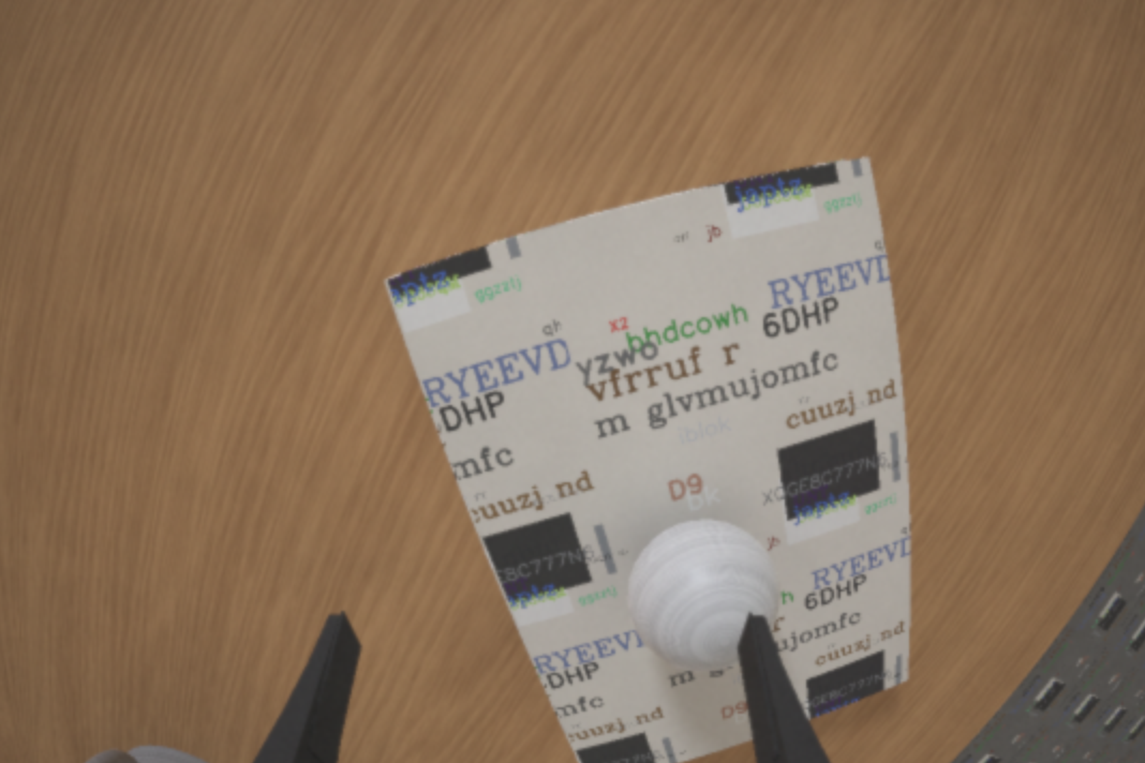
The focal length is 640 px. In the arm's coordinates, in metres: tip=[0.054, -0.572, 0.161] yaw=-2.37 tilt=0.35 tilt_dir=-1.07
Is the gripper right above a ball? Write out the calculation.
Ball: at (702, 592)
Going straight down, the gripper lands at: (535, 495)
Error right in the image ≈ 0.039 m
Error up in the image ≈ -0.011 m
Image right, in the arm's axes = (cos(yaw), sin(yaw)) = (cos(-2.37), sin(-2.37)) = (-0.717, -0.697)
Image up, in the arm's axes = (-sin(yaw), cos(yaw)) = (0.697, -0.717)
Move = error right × image right + error up × image up = 0.039 × (-0.717, -0.697) + (-0.011) × (0.697, -0.717) = (-0.036, -0.019) m
Goal = tip + move = (0.054, -0.572) + (-0.036, -0.019) = (0.018, -0.591) m
Length of the move = √((-0.036)² + (-0.019)²) = 0.041 m
Lined up (within 0.02 m)? 0.041 ≥ 0.02, so no
